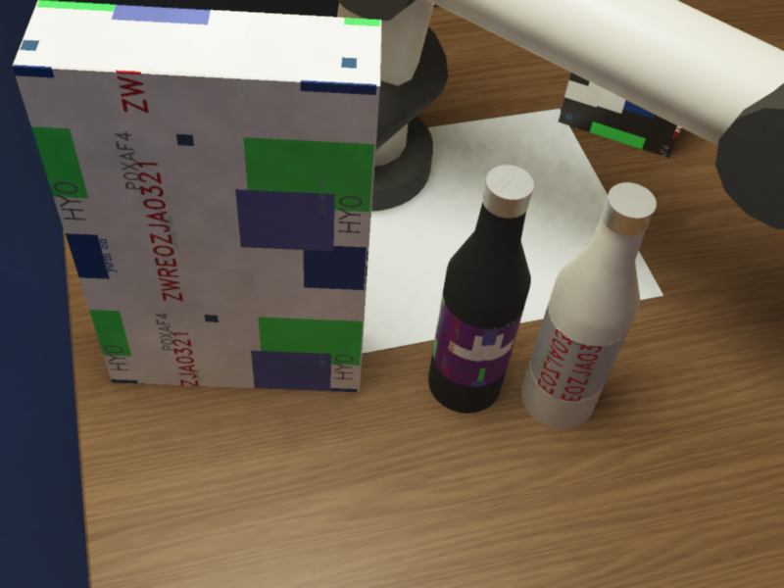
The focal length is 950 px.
**Question:** Estimate the distance between the camera and the box at pixel (212, 186).
**Answer:** about 22.7 inches

**Question:** Which one is less deep in the scene, the point at (484, 232) or the point at (281, 437)?
**Answer:** the point at (484, 232)

**Question:** Of the two, the point at (104, 1) and the bottle at pixel (589, 314), which one is farther back?
**Answer:** the point at (104, 1)

**Question:** Range to the point at (523, 476)?
**Answer:** about 28.6 inches

**Question:** Along the viewing direction, how far away is the point at (209, 323)?
**Answer:** about 27.1 inches

**Question:** Tell me the distance between the camera and the point at (739, 33).
**Answer:** about 25.2 inches

